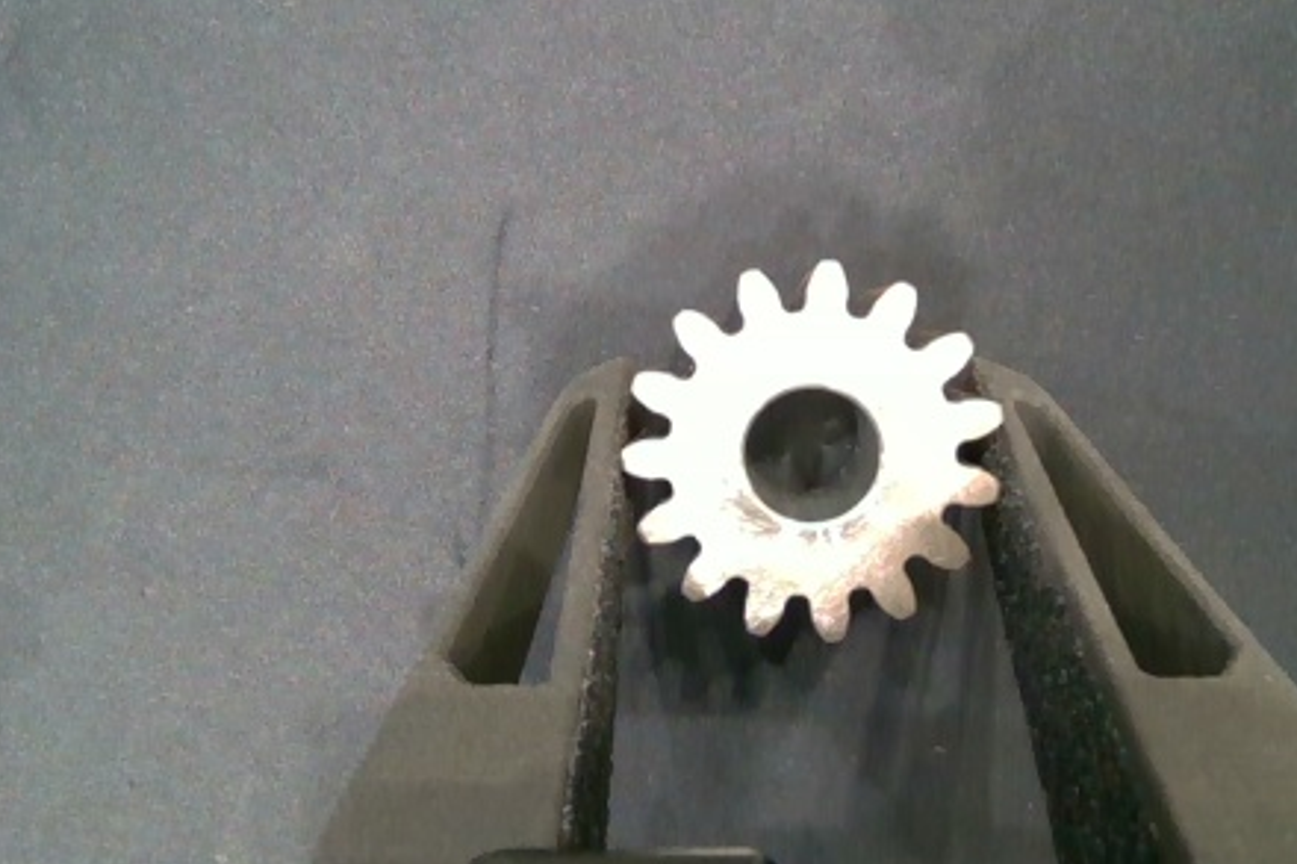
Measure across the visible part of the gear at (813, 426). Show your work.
Real size: about 3.7 cm
Edges: (800, 597), (827, 262)
Apparent size = sqrt((827 - 800)^2 + (597 - 262)^2) = 336 px
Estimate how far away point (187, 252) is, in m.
0.13
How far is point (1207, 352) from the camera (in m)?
0.12
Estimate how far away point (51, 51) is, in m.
0.13
